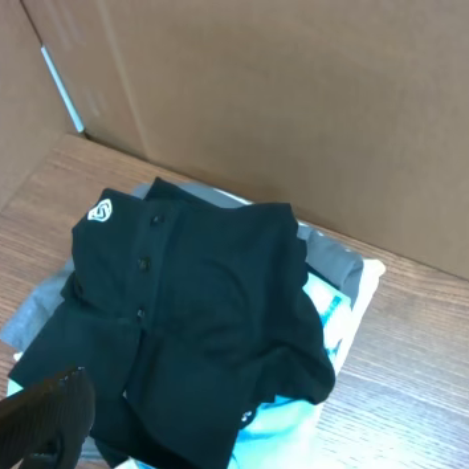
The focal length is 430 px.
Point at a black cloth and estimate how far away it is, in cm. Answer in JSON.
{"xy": [184, 322], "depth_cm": 33.3}
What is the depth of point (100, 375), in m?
0.33
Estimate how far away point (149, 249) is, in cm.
34.4
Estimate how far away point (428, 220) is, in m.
0.47
